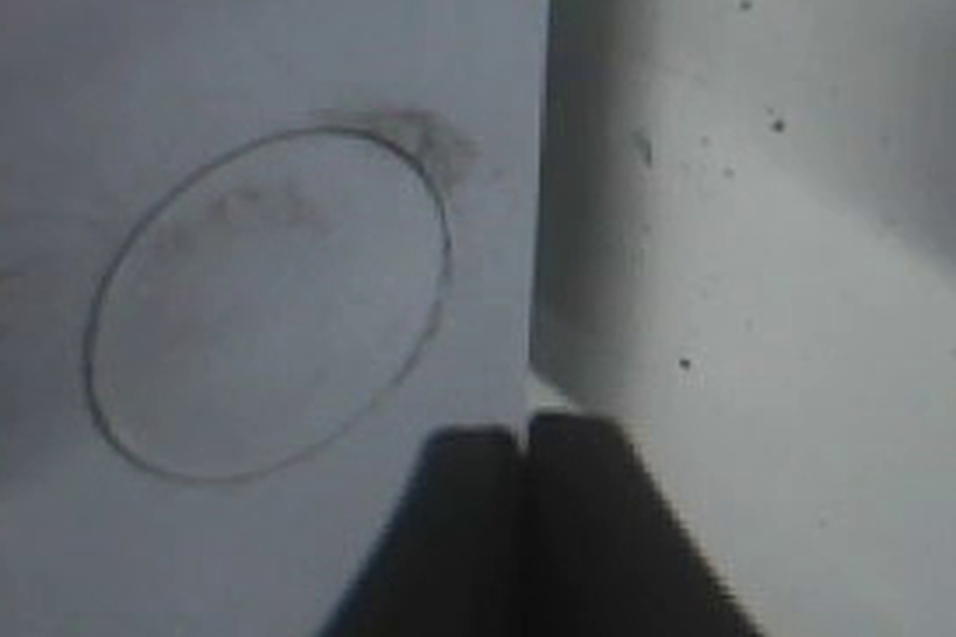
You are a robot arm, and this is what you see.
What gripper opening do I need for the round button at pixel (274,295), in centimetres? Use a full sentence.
The width of the round button at pixel (274,295) is 3.4 cm.
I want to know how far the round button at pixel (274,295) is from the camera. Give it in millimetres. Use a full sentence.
The round button at pixel (274,295) appears at a camera distance of 151 mm.
